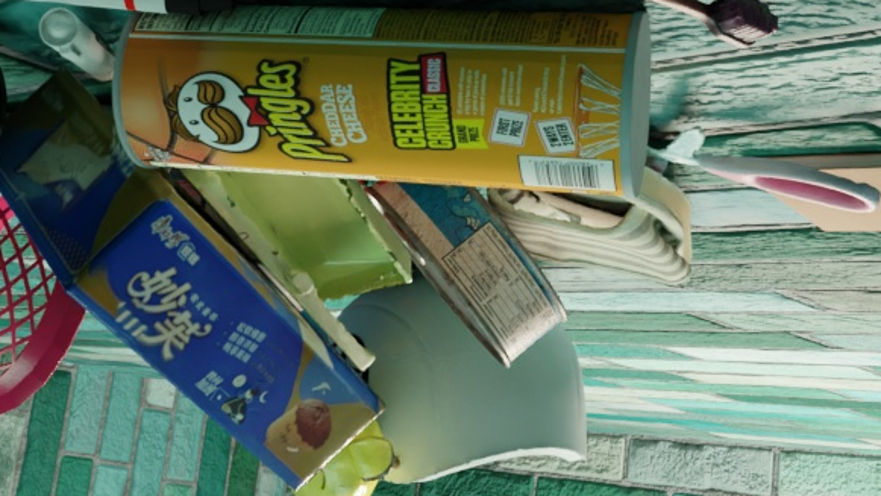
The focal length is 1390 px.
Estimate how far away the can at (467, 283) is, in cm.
79.2
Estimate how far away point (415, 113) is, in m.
0.548
